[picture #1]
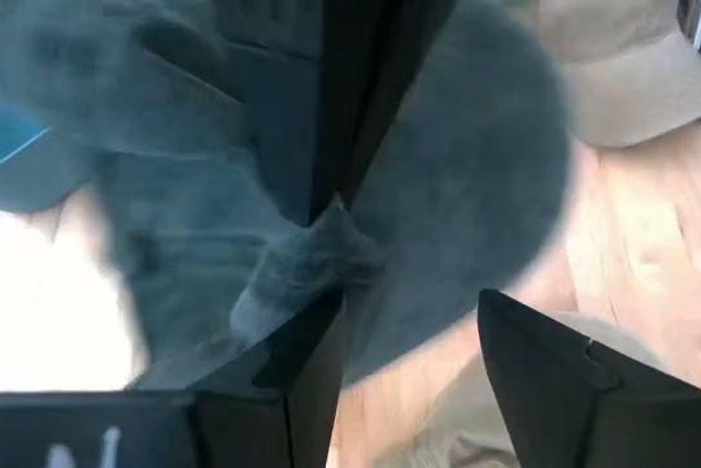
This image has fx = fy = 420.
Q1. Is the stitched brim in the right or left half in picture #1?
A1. right

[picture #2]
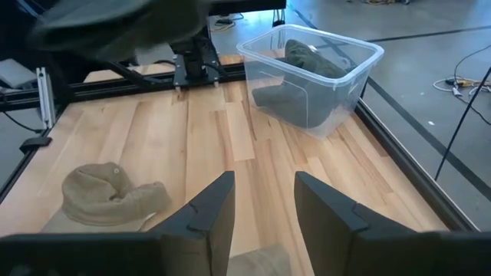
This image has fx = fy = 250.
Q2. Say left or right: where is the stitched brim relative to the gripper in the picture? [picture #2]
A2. left

